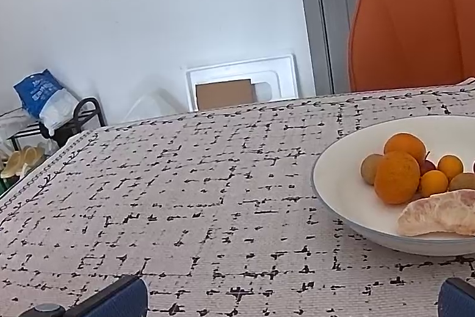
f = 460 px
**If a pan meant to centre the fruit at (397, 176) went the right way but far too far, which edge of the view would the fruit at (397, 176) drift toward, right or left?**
left

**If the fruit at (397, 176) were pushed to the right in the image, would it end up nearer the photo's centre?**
no

